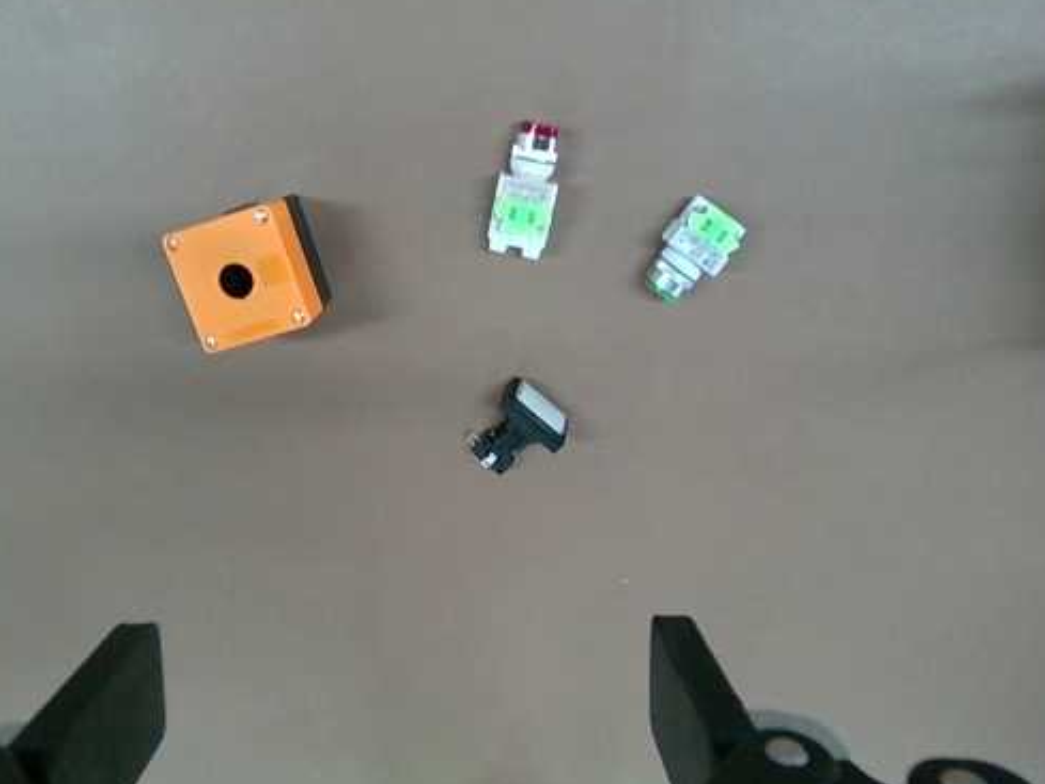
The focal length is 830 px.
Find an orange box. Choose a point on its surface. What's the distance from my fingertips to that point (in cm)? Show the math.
Where the fingertips would meet: pixel (412, 638), depth ~ 16.4 cm
Orange box: pixel (246, 268), depth ~ 49.7 cm
Ahead = object depth - fingertip depth = 49.7 - 16.4 = 33.3 cm
Right of the fingertips ~ -12.0 cm
Down from the fingertips ~ -9.7 cm
Straight-line distance = sqrt(ahead**2 + right**2 + down**2) = sqrt(33.3**2 + (-12.0)**2 + (-9.7)**2) = 36.7 cm
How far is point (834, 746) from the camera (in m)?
0.640
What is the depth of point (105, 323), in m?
0.581
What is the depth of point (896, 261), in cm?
53.6
